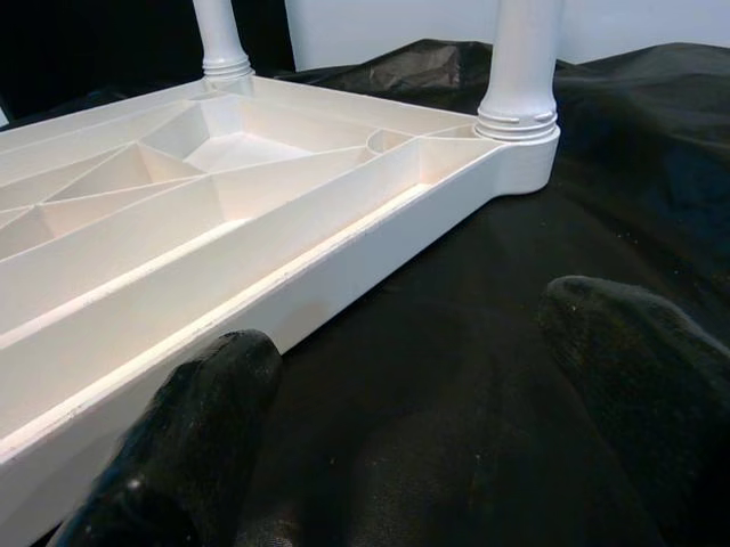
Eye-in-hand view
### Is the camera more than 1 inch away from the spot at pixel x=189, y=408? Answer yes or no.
Yes.

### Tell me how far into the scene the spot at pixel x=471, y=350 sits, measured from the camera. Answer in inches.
About 7.1 inches.

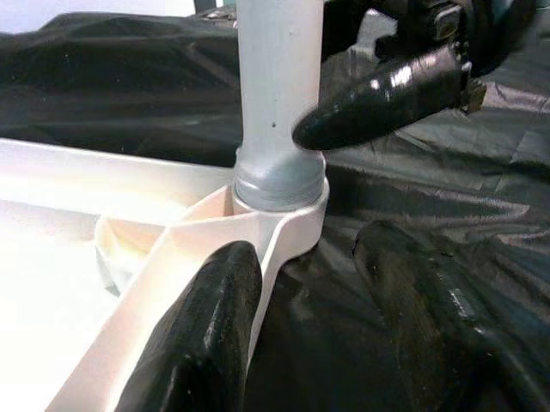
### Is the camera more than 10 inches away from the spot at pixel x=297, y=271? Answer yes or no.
No.

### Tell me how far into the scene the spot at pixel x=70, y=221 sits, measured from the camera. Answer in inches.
About 7.9 inches.

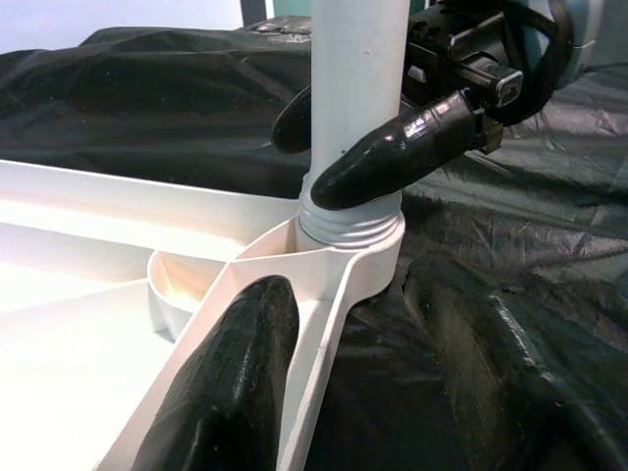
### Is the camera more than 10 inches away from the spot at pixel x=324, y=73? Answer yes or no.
No.

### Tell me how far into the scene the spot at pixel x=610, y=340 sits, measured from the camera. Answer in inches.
About 7.2 inches.

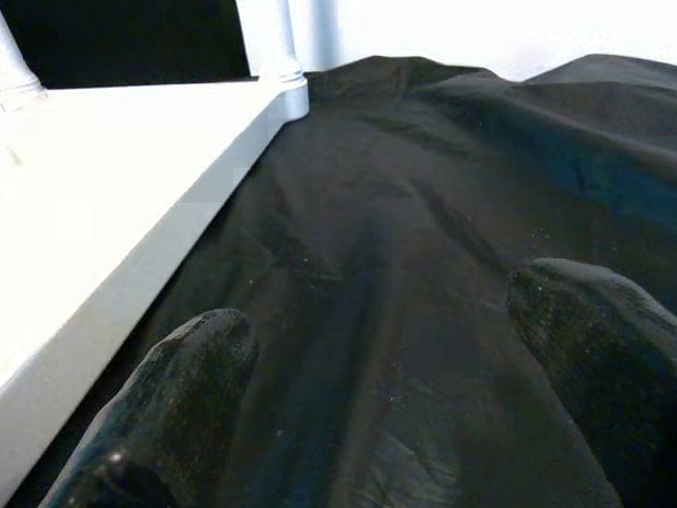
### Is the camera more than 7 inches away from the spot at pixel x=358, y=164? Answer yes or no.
Yes.

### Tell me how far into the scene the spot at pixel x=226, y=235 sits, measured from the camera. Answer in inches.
About 11.1 inches.

